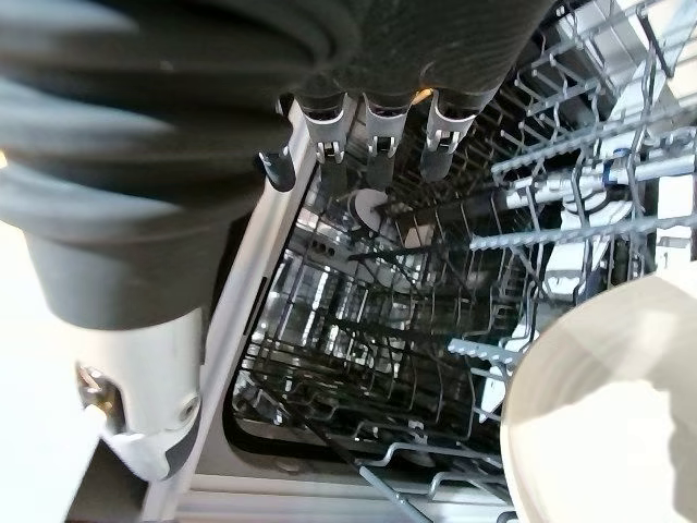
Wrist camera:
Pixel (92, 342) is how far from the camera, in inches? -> roughly 2.6 in
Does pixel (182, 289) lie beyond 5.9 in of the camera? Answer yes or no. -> no
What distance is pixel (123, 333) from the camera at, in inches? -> roughly 2.6 in
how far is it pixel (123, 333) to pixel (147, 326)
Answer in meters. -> roughly 0.005 m
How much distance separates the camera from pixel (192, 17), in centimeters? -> roughly 4.6 cm
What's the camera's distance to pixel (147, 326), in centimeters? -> roughly 6.8 cm
